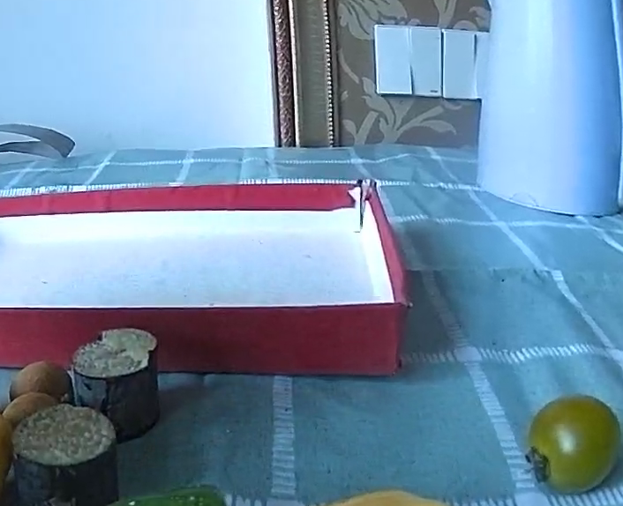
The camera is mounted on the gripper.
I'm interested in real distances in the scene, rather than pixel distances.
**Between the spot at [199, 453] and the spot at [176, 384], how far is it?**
4.9 cm

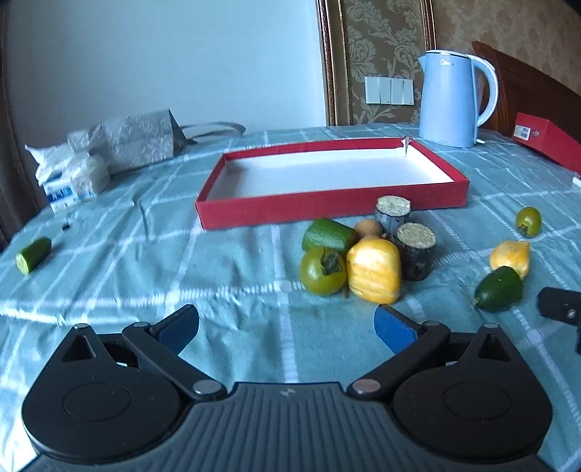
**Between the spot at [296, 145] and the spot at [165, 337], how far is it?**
37.7 cm

